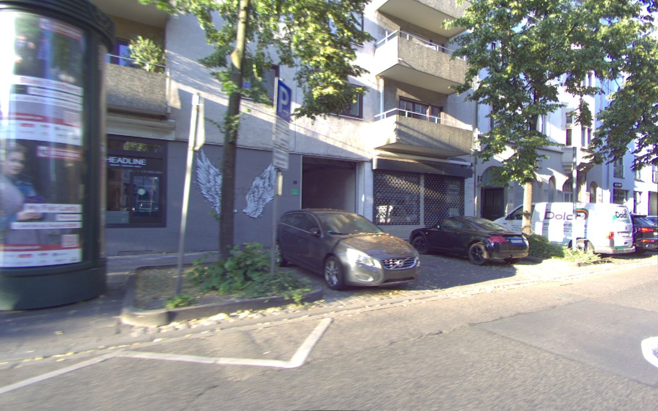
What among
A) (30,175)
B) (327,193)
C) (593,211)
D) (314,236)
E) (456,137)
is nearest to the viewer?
(30,175)

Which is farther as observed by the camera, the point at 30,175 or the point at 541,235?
the point at 541,235

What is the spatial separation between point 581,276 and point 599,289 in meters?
1.54

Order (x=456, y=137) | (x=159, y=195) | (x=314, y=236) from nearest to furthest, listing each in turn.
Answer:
(x=314, y=236) → (x=159, y=195) → (x=456, y=137)

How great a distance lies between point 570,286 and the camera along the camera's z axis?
694cm

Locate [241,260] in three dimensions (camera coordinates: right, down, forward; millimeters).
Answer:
(-1677, 942, 6288)

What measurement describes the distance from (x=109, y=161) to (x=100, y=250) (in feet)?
17.6

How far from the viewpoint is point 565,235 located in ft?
40.1

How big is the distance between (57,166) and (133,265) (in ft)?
12.6

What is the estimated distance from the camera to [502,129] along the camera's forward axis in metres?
10.6

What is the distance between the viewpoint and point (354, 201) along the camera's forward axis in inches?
574

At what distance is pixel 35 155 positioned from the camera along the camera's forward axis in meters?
4.69

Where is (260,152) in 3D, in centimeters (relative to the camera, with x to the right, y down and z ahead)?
(-251, -189, 1198)

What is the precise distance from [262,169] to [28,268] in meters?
7.91

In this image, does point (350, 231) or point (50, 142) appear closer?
point (50, 142)

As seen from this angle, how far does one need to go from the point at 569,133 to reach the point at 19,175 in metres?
27.4

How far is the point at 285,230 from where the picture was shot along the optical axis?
331 inches

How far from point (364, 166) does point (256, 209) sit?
5.01m

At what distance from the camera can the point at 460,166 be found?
16869 mm

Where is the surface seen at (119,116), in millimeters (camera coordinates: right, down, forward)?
(-6088, -2518, 9664)

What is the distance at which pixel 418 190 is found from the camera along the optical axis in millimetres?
15901

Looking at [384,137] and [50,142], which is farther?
[384,137]

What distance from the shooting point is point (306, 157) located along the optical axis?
13.8 metres
